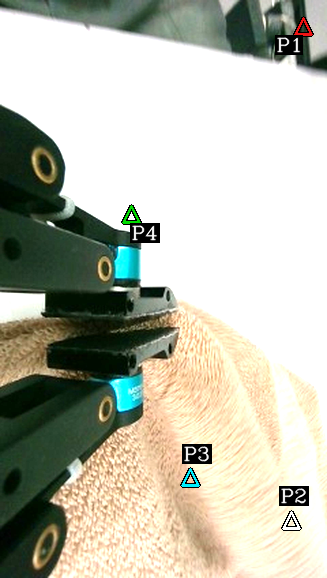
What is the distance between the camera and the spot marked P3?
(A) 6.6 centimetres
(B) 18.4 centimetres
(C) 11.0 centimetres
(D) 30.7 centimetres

B

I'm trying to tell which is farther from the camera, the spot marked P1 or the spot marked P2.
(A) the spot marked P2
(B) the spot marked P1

B

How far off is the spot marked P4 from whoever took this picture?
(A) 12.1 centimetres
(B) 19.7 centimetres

B

